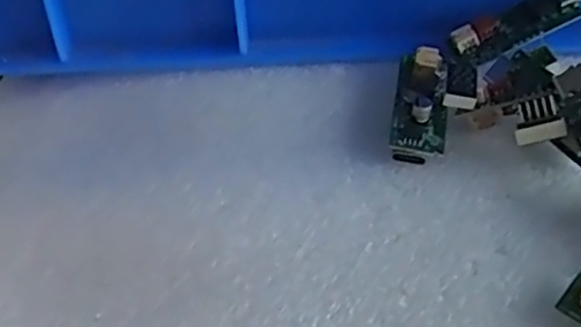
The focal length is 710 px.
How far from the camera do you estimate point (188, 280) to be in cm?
15.7

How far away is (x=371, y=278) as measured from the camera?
153mm

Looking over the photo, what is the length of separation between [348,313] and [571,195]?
6.5 centimetres

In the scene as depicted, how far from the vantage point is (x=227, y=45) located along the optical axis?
0.697 ft

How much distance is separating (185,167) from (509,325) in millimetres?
88

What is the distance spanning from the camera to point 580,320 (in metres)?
0.139

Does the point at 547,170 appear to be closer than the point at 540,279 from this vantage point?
No

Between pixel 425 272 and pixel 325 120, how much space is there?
56mm

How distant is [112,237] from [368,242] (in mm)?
59

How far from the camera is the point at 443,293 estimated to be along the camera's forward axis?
0.148 m

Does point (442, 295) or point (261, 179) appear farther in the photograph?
point (261, 179)

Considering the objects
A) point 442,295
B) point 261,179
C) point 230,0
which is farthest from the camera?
point 230,0

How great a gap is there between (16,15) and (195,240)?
0.290ft

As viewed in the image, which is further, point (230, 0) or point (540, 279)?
point (230, 0)

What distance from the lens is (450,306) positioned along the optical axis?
14.6 cm

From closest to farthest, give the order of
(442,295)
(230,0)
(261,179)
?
(442,295) → (261,179) → (230,0)

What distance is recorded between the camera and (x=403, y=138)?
0.597 ft

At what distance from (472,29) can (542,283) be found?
0.263ft

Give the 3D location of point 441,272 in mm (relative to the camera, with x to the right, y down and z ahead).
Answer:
(33, 24, 152)

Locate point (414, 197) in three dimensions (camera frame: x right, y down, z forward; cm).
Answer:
(3.0, 0.8, 16.9)

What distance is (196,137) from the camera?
0.192 m

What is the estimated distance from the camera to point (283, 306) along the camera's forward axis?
5.85 inches

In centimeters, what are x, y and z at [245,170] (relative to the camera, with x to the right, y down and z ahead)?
(-1.1, 0.2, 17.9)
